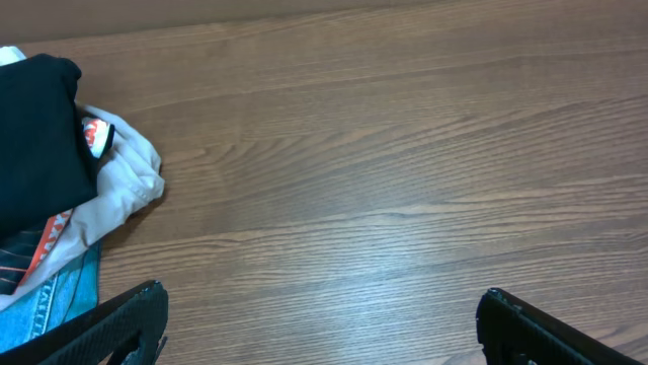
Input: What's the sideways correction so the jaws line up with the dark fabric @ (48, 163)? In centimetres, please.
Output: Left 22.4 centimetres.
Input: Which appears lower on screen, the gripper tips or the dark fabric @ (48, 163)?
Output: The gripper tips.
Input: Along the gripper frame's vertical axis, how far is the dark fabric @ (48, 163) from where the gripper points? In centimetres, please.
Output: Down 3.0 centimetres.
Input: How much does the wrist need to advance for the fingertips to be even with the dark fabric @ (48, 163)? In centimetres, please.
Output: Approximately 17.3 centimetres.
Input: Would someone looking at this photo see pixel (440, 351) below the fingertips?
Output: Yes.
